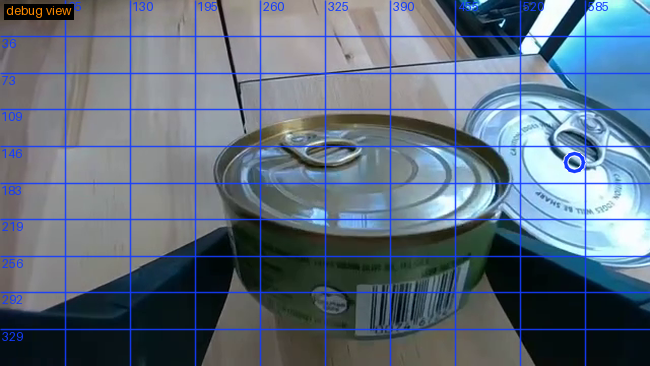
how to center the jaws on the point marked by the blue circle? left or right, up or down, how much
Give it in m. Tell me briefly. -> Shift 0.08 meters to the right and 0.02 meters up.
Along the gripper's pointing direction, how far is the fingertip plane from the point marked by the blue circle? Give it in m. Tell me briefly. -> 0.03 meters or so.
